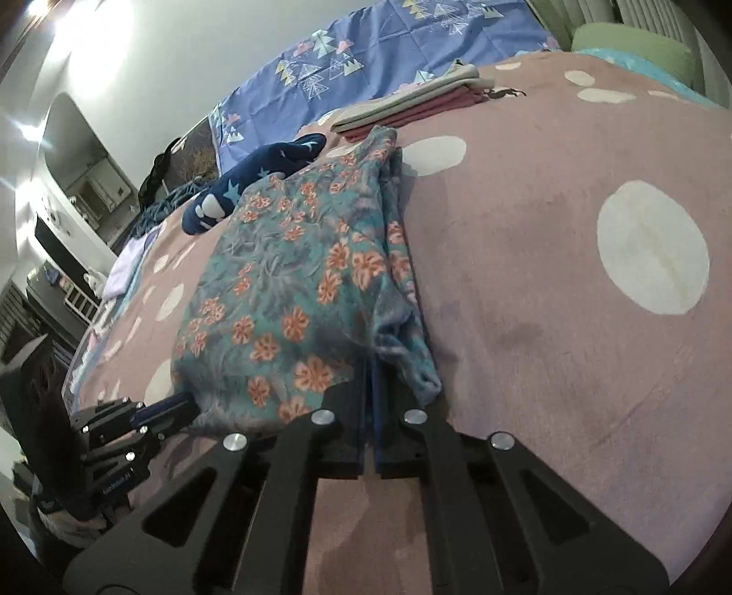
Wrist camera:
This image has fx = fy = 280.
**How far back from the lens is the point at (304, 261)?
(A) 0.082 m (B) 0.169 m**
B

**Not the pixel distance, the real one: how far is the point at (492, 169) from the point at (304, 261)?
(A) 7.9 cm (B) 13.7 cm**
B

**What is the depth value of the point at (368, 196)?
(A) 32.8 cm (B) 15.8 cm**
B

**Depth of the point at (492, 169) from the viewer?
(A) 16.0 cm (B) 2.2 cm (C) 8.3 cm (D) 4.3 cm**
A

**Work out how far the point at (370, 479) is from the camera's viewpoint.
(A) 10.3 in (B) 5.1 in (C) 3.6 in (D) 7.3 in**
C

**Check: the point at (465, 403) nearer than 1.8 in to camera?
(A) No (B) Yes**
A

